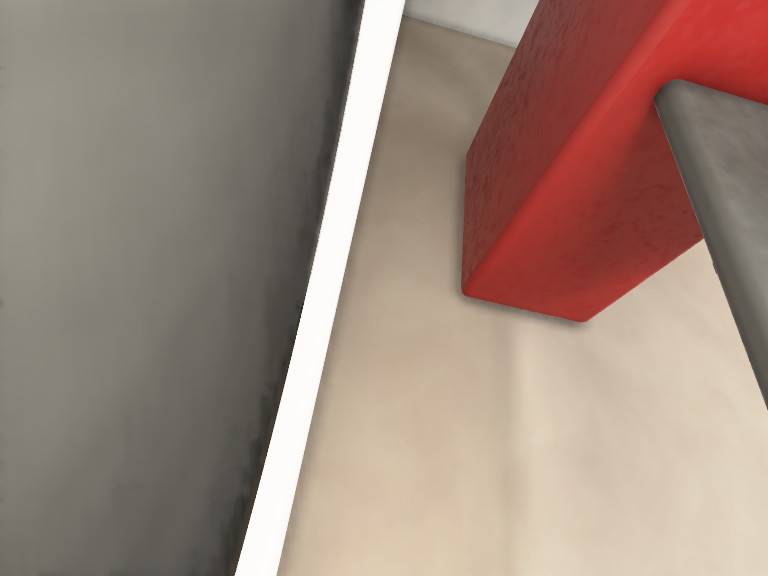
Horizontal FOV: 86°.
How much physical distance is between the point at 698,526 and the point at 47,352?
4.918 feet

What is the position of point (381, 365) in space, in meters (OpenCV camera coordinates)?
(-0.007, 0.219, 1.159)

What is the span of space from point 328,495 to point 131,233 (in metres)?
0.93

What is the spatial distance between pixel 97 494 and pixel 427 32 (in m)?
2.45

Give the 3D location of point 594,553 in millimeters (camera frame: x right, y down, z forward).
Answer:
(524, 661, 1020)

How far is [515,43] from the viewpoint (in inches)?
88.39

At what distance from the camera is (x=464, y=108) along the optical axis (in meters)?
1.87

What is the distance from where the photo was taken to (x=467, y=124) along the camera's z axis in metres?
1.82

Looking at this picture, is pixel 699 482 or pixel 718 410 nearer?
pixel 699 482

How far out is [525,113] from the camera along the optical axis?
3.567 ft

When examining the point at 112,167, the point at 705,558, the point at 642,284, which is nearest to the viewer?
the point at 112,167

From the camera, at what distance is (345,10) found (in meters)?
0.74

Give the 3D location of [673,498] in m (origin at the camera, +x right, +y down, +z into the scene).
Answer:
(0.800, 0.582, 1.134)

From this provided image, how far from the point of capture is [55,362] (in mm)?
159

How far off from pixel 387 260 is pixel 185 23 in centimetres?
115.6

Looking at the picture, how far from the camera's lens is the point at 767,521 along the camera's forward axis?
115.5 centimetres

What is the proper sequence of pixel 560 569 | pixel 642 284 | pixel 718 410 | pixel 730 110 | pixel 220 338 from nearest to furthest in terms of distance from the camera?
pixel 220 338
pixel 730 110
pixel 560 569
pixel 718 410
pixel 642 284

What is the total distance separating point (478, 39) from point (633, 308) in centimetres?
166.0

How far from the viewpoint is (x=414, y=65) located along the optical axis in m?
1.97

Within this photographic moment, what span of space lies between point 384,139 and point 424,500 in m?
1.30

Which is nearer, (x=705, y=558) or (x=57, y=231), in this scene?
(x=57, y=231)

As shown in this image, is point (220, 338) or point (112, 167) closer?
point (112, 167)

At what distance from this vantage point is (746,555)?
1.09m
